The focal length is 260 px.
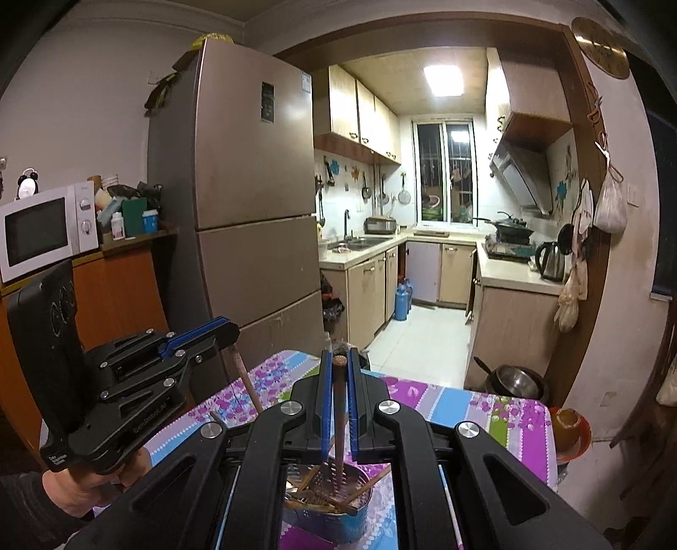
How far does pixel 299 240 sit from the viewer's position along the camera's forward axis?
1.04 meters

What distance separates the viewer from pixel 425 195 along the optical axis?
302.2cm

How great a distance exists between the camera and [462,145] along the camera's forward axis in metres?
2.59

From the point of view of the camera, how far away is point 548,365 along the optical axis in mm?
1092

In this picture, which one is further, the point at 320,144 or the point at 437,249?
the point at 437,249

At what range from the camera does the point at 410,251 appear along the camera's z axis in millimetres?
2790

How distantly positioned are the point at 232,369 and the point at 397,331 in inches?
69.87

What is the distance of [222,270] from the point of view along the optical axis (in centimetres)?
76.6

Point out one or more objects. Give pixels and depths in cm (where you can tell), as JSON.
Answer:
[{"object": "white microwave", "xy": [44, 230]}, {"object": "steel kettle", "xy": [550, 256], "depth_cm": 106.5}, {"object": "orange cabinet", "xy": [123, 291], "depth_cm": 67.2}, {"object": "wok", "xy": [512, 228], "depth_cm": 151.0}, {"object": "tall bronze fridge", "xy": [253, 178], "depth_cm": 79.6}]

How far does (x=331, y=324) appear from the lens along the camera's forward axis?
1.71 meters

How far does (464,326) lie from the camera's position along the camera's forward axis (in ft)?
7.58

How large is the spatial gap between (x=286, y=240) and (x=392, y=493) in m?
0.89

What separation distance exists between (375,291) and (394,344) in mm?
491

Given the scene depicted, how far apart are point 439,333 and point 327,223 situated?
4.732ft

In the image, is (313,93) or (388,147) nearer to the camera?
(313,93)

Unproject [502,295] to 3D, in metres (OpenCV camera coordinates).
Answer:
(0.847, 0.040, 1.148)

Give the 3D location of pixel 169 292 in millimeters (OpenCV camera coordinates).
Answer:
(-725, 17, 967)

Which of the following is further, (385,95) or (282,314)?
(385,95)
